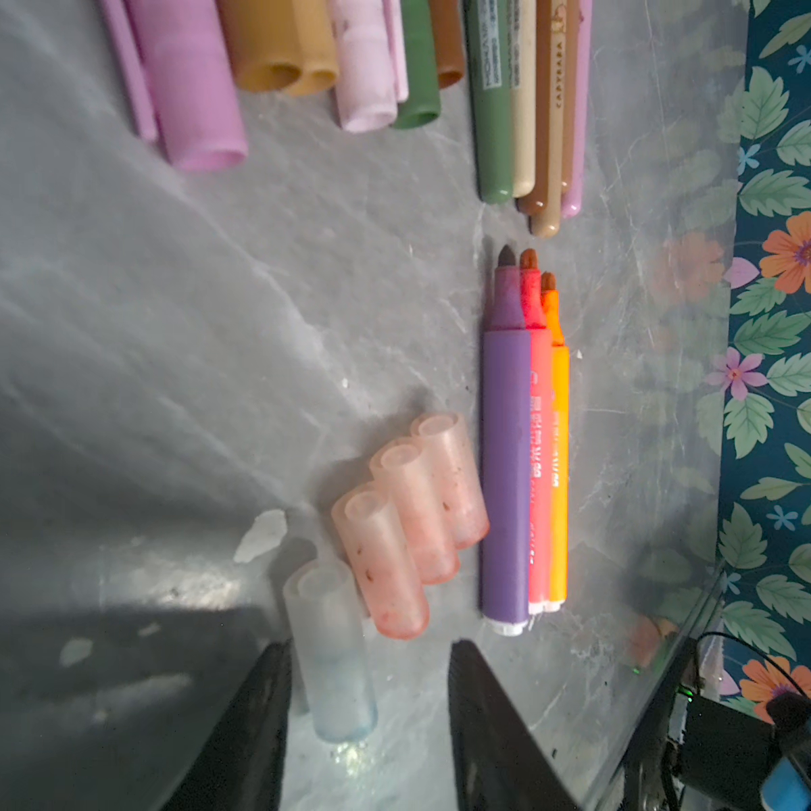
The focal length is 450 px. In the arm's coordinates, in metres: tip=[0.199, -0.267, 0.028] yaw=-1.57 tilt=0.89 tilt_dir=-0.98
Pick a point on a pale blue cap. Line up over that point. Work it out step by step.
Pale blue cap: pixel (330, 653)
Spot straight below the gripper: (349, 661)
Gap right in the image ≈ -0.004 m
Gap up in the image ≈ 0.002 m
Image right, in the arm's axes = (cos(yaw), sin(yaw)) = (cos(-1.57), sin(-1.57)) = (0.001, -1.000)
Image up, in the arm's axes = (-sin(yaw), cos(yaw)) = (1.000, 0.001)
Move = gap right * image right + gap up * image up = -0.004 * (0.001, -1.000) + 0.002 * (1.000, 0.001) = (0.002, 0.004) m
Target = tip + move = (0.199, -0.267) + (0.002, 0.004) = (0.201, -0.263) m
Length of the move = sqrt(0.002^2 + 0.004^2) = 0.004 m
Lined up before moving (within 0.02 m)? 0.004 < 0.02, so yes
